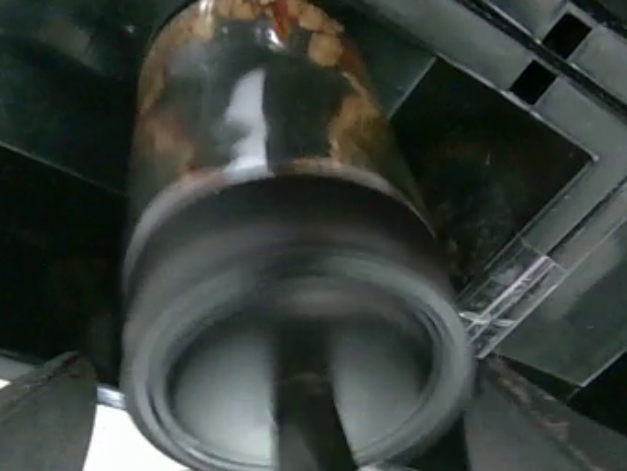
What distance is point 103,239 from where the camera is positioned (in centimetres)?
20.5

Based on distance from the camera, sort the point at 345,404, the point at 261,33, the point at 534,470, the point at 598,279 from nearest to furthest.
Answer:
the point at 534,470 < the point at 345,404 < the point at 261,33 < the point at 598,279

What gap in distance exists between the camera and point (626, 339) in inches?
12.23

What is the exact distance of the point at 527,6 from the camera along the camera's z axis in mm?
127

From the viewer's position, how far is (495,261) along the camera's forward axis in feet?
0.536

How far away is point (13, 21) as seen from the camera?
0.613ft

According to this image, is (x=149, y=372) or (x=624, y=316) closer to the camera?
(x=149, y=372)

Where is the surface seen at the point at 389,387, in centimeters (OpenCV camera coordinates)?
(1.4, 2.7, 12.6)

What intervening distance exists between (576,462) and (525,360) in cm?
22.8

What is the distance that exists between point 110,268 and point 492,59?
0.117 m

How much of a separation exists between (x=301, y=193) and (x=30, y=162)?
4.71 inches

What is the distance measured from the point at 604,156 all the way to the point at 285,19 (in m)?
0.078

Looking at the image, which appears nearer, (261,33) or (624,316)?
(261,33)

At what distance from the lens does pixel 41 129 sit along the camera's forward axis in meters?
0.206

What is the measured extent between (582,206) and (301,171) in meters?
0.067

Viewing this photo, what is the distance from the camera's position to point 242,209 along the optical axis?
119mm

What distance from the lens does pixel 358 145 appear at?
136 mm

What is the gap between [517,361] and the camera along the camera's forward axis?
307 mm

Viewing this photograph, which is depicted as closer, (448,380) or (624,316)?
(448,380)

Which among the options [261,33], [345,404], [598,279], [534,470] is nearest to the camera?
[534,470]

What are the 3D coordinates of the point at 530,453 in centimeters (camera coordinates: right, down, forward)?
(3.2, 3.2, 10.5)

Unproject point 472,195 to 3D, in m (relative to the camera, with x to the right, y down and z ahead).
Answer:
(0.039, -0.010, 0.177)

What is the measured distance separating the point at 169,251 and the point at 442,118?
0.348ft
